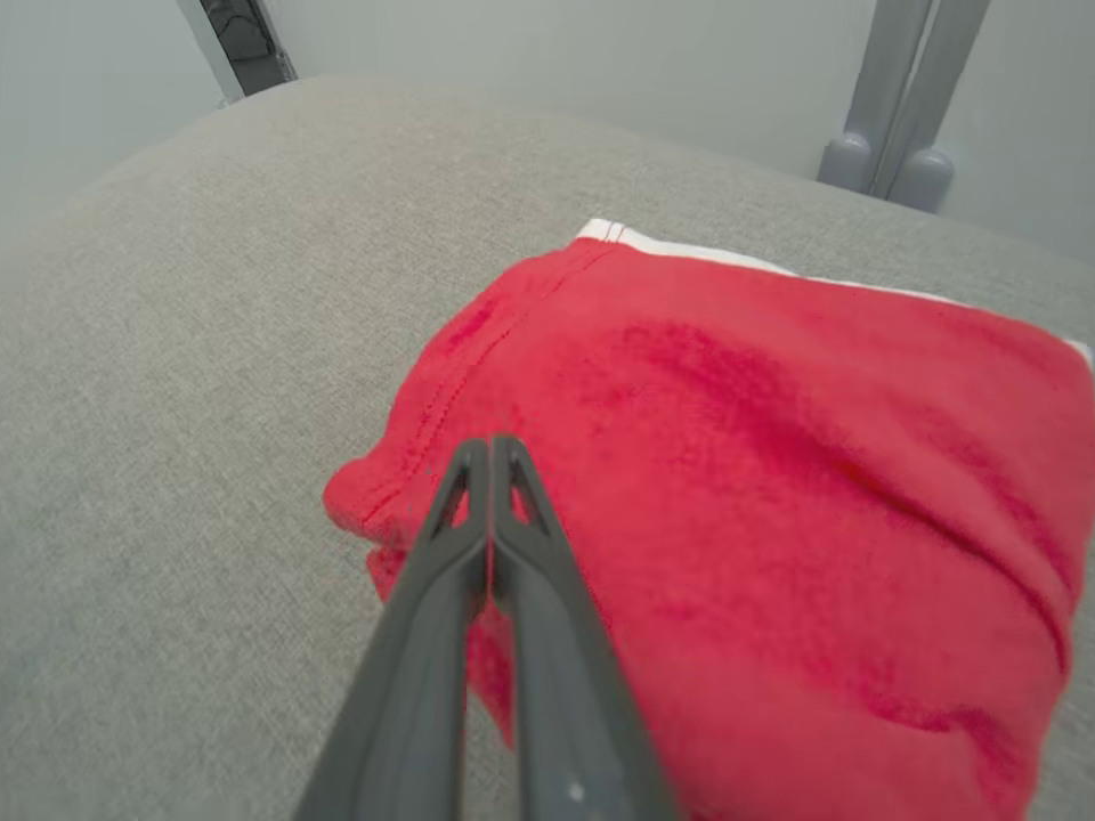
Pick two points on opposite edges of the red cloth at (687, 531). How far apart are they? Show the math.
True size ≈ 15.3 cm
Endpoints: (352, 462), (1072, 611)
Size in the image = √((1072 - 352)² + (611 - 462)²) = 735 px
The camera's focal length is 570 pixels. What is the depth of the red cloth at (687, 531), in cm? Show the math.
Depth = focal length × true size / size in the image = 570 × 15.3 / 735 = 11.9 cm
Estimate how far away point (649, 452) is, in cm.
12.7
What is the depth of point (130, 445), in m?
0.23
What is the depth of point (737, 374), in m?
0.13
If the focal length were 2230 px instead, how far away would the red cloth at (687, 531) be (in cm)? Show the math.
Depth = focal length × true size / size in the image = 2230 × 15.3 / 735 = 46.4 cm
